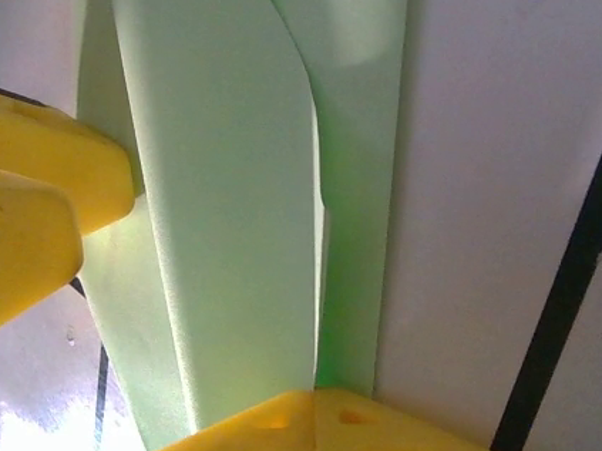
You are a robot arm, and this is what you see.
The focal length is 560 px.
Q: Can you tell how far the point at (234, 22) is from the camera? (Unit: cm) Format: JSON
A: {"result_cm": 8.9}
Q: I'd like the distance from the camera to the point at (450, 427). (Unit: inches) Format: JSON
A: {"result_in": 3.3}
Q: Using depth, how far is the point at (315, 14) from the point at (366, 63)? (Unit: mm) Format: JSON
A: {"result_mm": 11}
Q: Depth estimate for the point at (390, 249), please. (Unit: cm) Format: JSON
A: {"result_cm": 8.7}
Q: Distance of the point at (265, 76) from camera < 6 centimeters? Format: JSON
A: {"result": false}
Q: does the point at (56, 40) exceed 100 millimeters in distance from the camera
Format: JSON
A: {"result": true}
